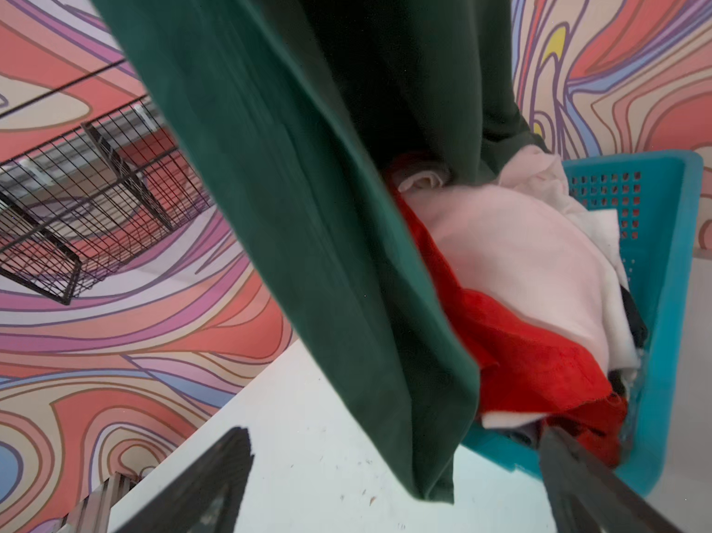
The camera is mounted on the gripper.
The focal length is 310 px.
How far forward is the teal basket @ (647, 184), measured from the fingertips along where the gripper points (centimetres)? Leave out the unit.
28.7
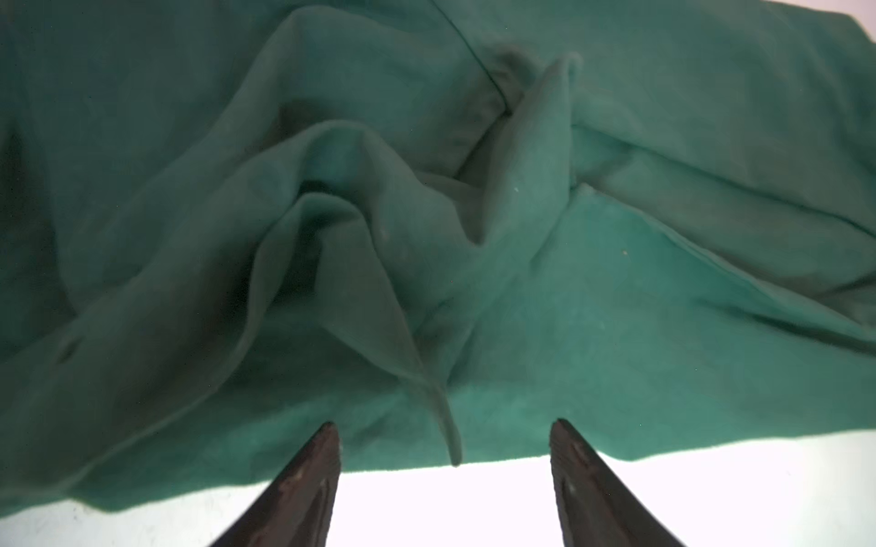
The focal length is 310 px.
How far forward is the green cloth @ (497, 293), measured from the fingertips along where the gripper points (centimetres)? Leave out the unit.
5.9
